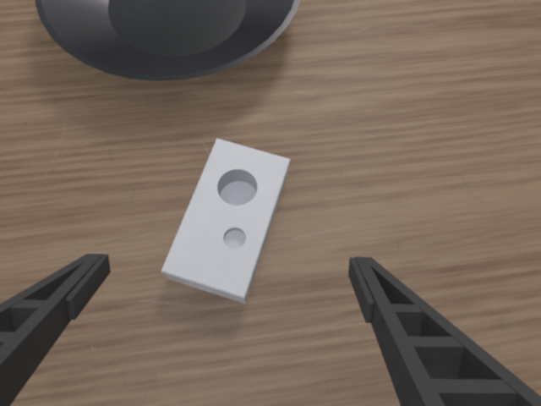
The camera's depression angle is 67°.
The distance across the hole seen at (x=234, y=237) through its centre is 0.4 in.
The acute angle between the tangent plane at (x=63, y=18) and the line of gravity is 55°.
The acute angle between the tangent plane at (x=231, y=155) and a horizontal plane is 0°.
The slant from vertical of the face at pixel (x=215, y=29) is 90°.
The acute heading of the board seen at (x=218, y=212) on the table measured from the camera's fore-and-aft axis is 13°.
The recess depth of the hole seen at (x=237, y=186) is 0.5 in.
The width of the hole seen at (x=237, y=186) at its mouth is 0.7 in.
